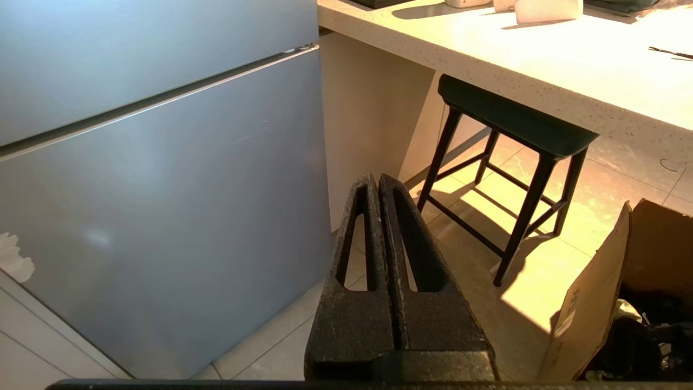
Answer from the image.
Operator: whats closer to the camera the surface at 547,328 or the stool
Robot: the stool
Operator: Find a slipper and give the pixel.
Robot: I can't see the slipper here.
